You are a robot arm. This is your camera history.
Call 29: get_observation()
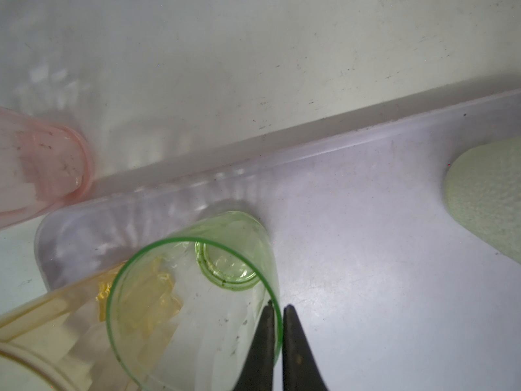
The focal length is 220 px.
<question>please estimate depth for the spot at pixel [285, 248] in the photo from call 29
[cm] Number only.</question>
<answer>16.4</answer>
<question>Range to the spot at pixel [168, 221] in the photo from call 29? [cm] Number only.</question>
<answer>17.2</answer>
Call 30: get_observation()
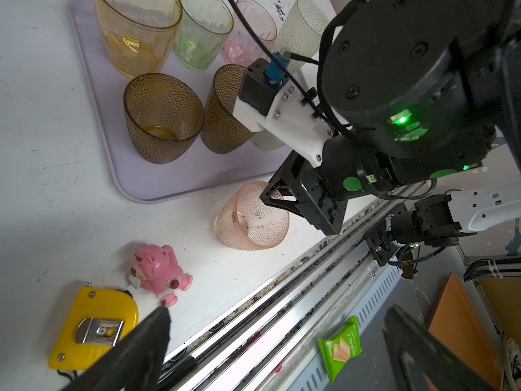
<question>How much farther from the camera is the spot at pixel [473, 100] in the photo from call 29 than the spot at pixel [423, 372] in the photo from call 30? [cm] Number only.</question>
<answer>5.5</answer>
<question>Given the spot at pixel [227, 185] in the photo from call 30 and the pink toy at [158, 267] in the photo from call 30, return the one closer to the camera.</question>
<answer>pink toy at [158, 267] in the photo from call 30</answer>
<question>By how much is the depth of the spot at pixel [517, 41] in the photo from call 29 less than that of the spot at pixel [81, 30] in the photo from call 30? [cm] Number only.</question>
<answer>16.0</answer>
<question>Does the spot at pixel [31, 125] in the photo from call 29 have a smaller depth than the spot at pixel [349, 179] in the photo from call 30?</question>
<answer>yes</answer>
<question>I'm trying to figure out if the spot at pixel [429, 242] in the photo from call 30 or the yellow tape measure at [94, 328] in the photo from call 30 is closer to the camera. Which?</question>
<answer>yellow tape measure at [94, 328] in the photo from call 30</answer>
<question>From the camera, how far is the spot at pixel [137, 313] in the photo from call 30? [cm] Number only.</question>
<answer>22.1</answer>
